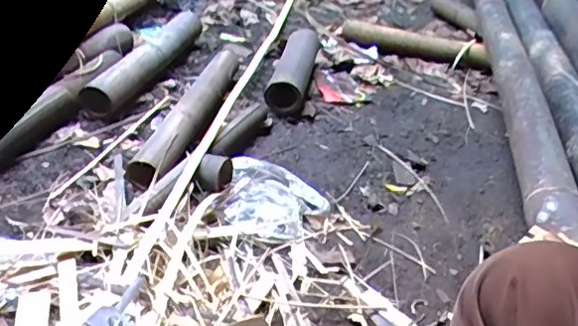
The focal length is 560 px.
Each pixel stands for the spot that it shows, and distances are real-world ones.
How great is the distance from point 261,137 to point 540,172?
1.777 ft

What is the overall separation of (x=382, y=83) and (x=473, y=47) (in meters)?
0.333

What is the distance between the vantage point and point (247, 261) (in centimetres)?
86.8

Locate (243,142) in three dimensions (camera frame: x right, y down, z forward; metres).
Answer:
(-0.093, -0.042, 1.149)

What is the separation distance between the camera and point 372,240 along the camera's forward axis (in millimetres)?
943

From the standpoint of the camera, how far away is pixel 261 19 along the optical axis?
1702 mm

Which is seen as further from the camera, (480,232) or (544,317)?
(480,232)

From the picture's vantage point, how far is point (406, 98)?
4.644 feet

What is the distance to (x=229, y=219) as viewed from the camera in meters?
0.935

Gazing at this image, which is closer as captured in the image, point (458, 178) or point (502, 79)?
point (458, 178)

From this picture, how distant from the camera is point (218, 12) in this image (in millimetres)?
1718

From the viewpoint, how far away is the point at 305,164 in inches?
43.27

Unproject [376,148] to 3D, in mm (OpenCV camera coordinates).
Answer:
(182, -30, 1155)

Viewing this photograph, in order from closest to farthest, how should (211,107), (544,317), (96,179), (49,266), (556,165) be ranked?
(544,317), (49,266), (556,165), (96,179), (211,107)

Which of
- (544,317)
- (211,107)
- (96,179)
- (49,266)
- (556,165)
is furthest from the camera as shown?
(211,107)

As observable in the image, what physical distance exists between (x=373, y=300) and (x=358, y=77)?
76.0 cm

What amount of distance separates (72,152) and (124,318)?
1.699ft

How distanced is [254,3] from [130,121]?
0.807m

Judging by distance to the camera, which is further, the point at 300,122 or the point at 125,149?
the point at 300,122

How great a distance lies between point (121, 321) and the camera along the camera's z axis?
652mm

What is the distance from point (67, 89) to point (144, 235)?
462mm

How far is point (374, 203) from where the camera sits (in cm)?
103.8

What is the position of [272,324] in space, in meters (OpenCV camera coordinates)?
(-0.023, 0.224, 0.776)
